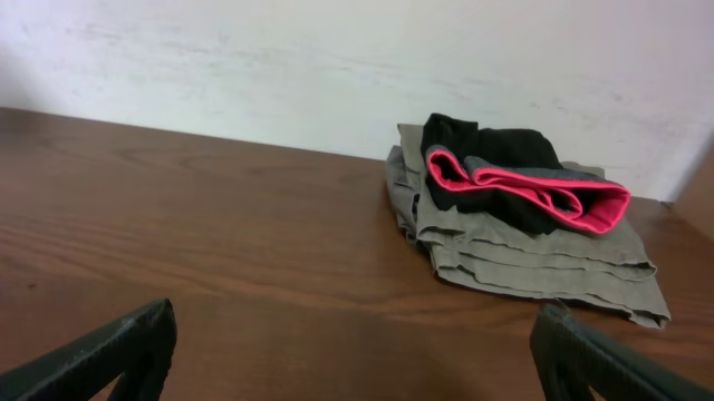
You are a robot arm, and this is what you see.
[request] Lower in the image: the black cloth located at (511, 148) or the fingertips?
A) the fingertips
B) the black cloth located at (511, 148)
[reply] A
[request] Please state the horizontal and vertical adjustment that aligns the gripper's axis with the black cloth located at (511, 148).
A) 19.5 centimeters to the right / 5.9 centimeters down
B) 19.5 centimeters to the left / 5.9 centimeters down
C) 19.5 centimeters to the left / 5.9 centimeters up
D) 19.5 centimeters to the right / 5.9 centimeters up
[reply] A
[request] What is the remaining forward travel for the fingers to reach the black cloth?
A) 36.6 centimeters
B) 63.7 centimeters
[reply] A
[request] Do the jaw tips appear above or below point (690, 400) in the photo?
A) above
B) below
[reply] A
